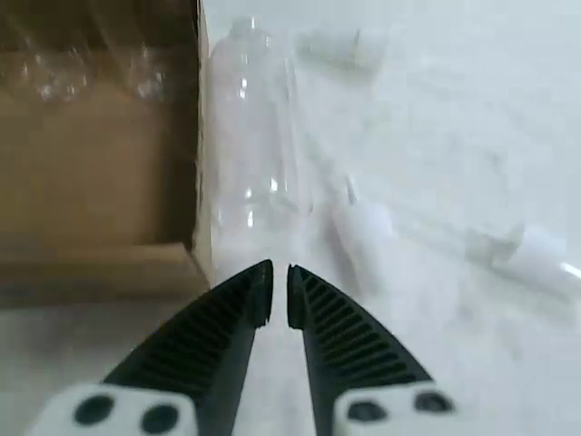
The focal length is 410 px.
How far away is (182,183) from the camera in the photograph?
192mm

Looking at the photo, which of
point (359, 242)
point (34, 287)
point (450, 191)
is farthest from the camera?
point (450, 191)

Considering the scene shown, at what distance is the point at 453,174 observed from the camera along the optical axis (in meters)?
0.209

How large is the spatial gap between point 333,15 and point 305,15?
0.058 feet

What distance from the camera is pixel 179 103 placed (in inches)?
8.27

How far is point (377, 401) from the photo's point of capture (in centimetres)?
7.6

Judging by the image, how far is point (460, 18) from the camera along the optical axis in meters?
0.260

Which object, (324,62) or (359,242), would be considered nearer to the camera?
(359,242)

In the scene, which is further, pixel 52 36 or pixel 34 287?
pixel 52 36

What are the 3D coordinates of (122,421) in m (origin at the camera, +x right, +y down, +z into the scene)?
(-0.030, 0.034, 0.070)

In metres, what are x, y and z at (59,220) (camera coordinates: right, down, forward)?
(-0.106, 0.001, 0.181)

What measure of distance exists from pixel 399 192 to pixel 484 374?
8.8 cm

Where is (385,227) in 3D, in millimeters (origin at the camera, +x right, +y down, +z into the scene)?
(36, 4, 173)

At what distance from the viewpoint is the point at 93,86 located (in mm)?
210

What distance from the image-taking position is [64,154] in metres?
0.193

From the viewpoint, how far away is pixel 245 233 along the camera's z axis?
0.186 m

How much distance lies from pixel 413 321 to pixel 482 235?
0.055m

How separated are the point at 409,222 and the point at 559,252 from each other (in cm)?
6.3

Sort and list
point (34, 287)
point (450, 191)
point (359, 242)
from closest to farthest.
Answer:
point (34, 287), point (359, 242), point (450, 191)

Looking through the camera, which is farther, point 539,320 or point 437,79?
point 437,79

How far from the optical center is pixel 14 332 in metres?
0.163

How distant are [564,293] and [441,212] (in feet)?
0.214

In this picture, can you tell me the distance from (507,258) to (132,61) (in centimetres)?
20.8
